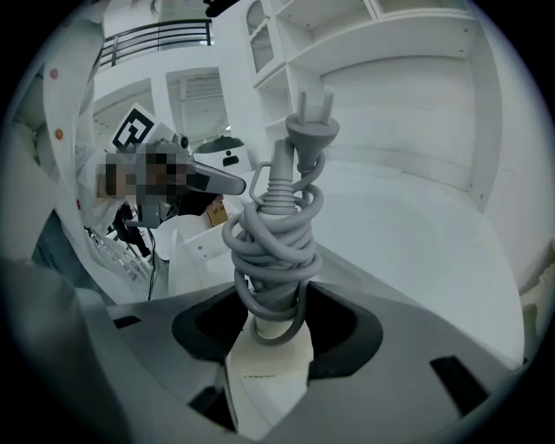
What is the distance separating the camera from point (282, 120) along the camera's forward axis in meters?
0.56

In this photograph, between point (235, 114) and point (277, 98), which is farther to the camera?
point (235, 114)

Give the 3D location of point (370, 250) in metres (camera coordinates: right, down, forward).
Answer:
(0.105, 0.035, 0.130)

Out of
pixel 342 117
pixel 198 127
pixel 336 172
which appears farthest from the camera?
pixel 198 127

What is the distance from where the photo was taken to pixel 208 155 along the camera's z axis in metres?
0.99

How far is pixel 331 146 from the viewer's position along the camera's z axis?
631 mm

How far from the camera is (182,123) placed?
2762mm

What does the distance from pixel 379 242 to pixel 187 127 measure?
527.1cm

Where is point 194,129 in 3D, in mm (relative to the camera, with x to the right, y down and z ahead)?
(-2940, -3149, 3558)

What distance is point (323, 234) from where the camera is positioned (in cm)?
16.8

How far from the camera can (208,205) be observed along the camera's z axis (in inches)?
7.34

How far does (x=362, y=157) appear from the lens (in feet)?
1.72

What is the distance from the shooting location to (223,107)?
2800mm

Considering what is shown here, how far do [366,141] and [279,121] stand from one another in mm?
429

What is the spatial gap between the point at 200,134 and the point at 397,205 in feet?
19.05

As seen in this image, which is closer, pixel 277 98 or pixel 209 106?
pixel 277 98

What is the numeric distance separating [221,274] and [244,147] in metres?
1.25

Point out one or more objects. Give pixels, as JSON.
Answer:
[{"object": "hair dryer", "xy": [264, 368]}]
